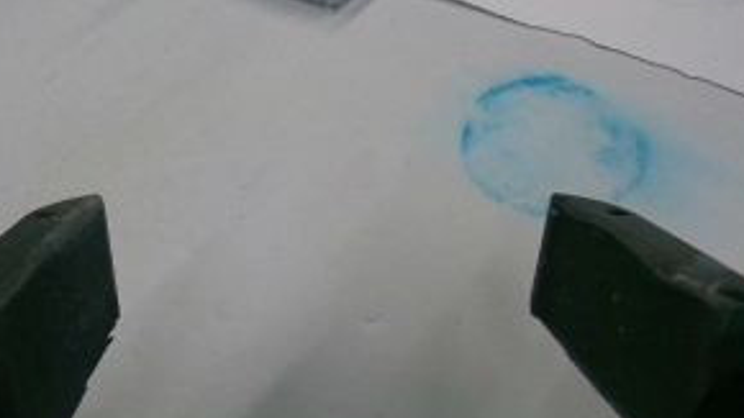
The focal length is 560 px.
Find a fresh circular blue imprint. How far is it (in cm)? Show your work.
Location: (547, 142)
Edge pixels: (464, 159), (633, 126)
Span in pixels = sqrt((633 - 464)^2 + (159 - 126)^2) = 172 px
Physical span: about 4.4 cm
Depth = focal length * physical span / span in pixels = 560 * 4.4 / 172 = 14.3 cm
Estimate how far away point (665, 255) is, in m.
0.076
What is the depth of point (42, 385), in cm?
7.6
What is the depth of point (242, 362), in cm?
12.7
